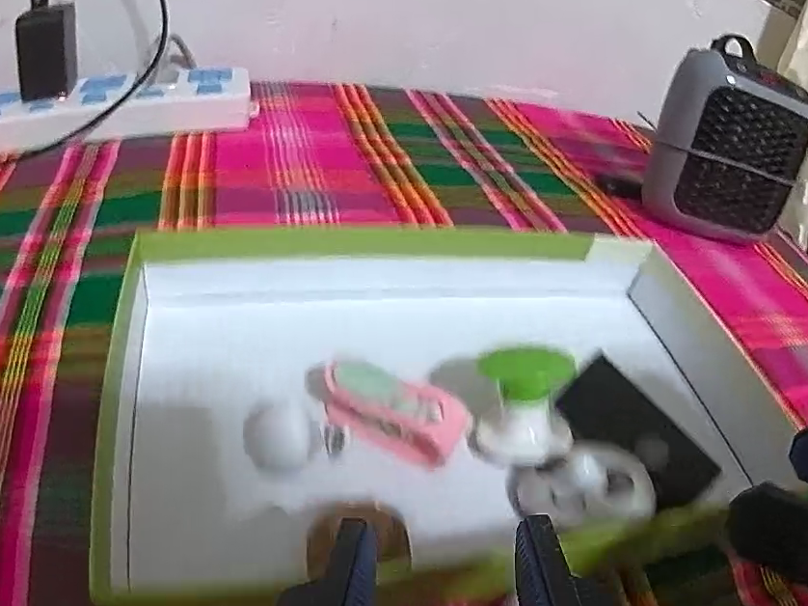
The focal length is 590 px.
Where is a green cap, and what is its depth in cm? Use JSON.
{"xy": [526, 375], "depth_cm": 19.3}
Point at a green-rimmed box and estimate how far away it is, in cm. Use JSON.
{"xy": [231, 323], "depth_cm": 22.9}
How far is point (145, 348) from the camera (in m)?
0.209
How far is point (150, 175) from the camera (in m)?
0.304
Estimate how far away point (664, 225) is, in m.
0.396
